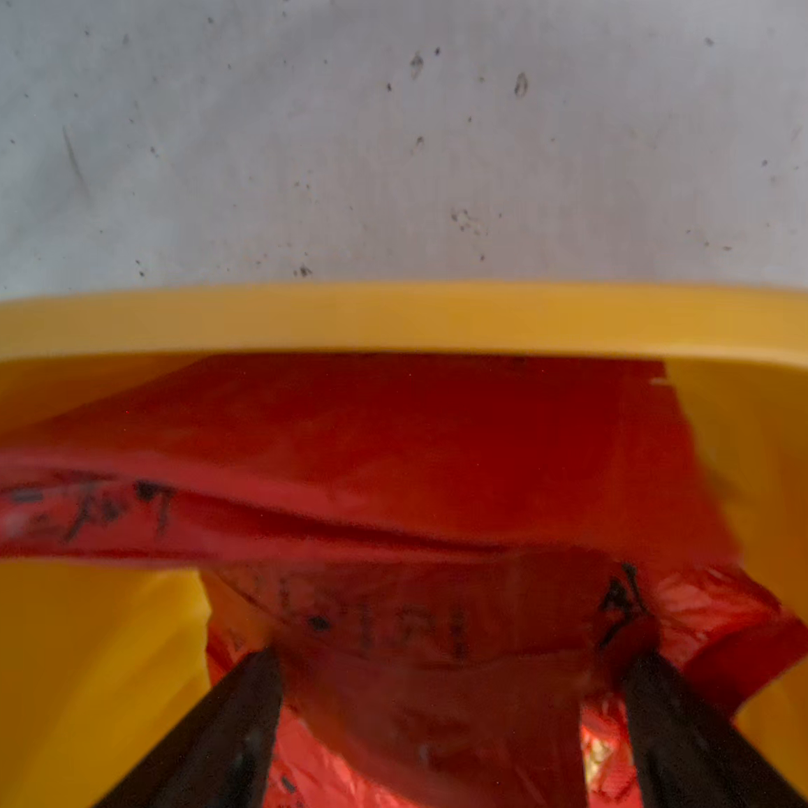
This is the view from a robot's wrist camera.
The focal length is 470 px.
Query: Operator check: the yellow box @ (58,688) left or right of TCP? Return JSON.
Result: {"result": "left"}
